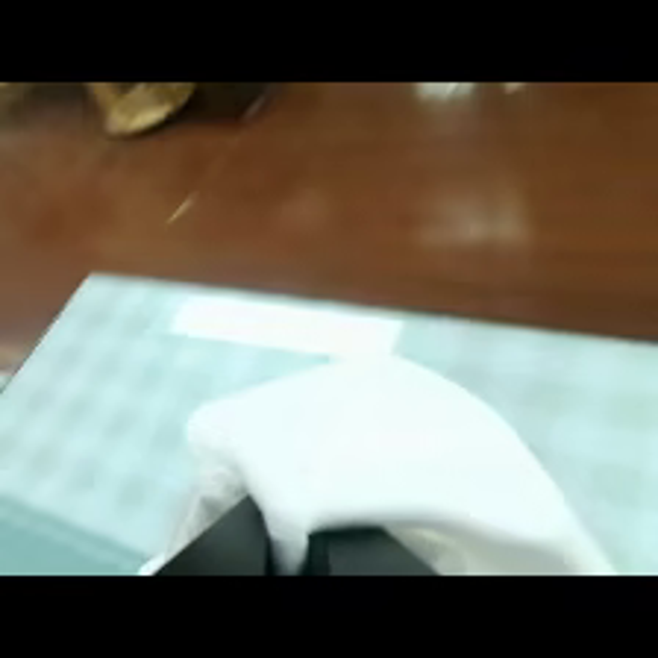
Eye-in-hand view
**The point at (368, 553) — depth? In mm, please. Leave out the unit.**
141

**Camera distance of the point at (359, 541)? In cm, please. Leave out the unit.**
14.8

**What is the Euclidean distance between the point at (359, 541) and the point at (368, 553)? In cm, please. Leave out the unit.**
0.7

